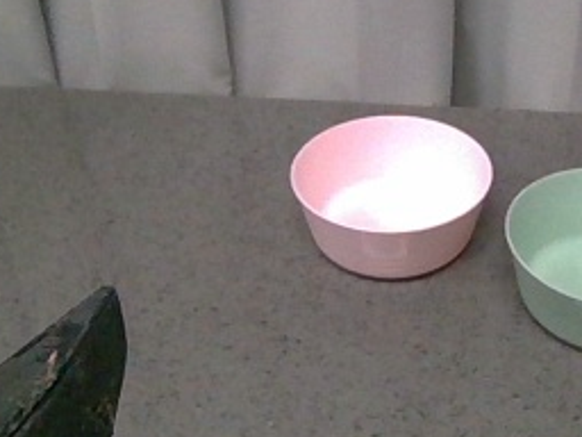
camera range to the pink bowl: 59.6 centimetres
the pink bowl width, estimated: 11.2 centimetres
